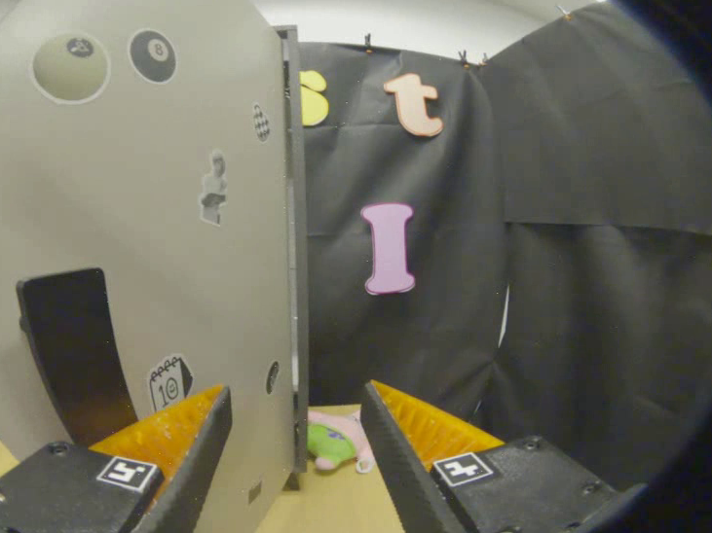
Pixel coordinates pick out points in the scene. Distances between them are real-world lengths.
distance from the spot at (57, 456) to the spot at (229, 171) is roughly 253 millimetres
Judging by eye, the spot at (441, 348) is 1057 millimetres from the camera.
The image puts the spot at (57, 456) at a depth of 45 millimetres.
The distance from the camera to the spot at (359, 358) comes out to 1006 millimetres.
